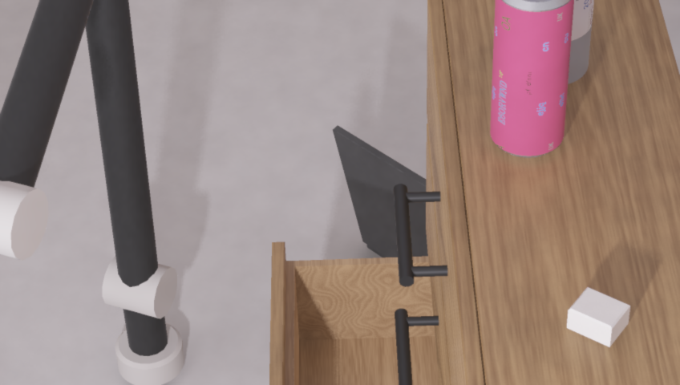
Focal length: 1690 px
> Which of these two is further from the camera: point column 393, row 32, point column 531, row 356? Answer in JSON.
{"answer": "point column 393, row 32"}
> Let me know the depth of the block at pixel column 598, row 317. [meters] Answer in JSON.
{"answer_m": 1.06}
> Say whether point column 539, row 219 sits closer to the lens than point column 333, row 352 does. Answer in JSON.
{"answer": true}
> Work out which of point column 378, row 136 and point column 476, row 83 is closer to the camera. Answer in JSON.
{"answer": "point column 476, row 83"}
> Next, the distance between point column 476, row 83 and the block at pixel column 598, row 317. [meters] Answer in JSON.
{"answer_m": 0.27}
